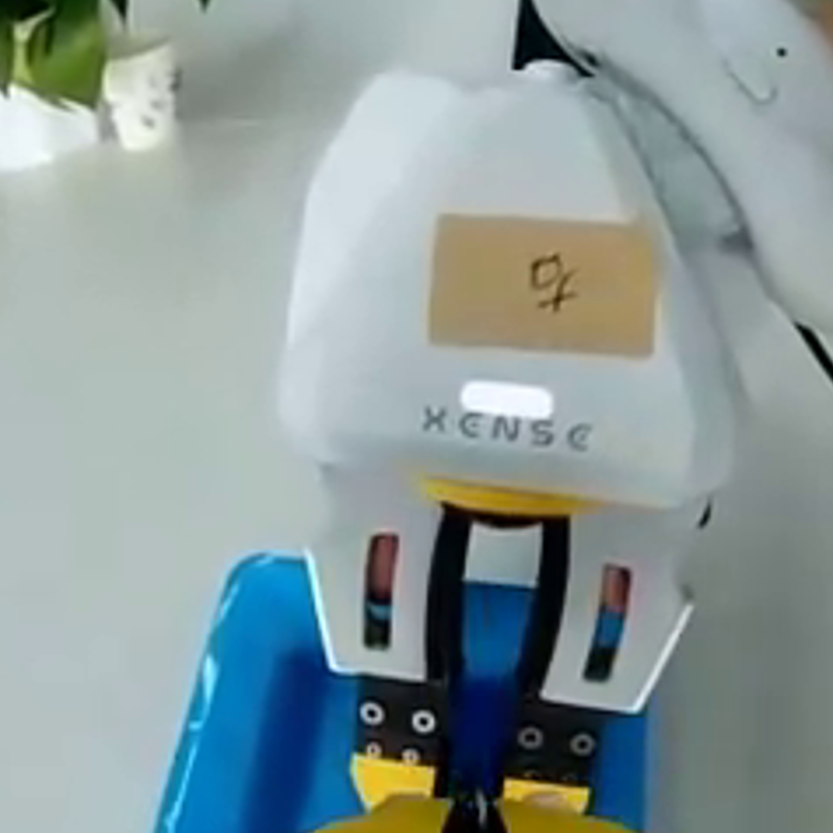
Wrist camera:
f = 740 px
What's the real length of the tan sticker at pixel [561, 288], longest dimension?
1.0 inches.
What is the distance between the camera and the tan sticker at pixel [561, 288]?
3.1 inches.
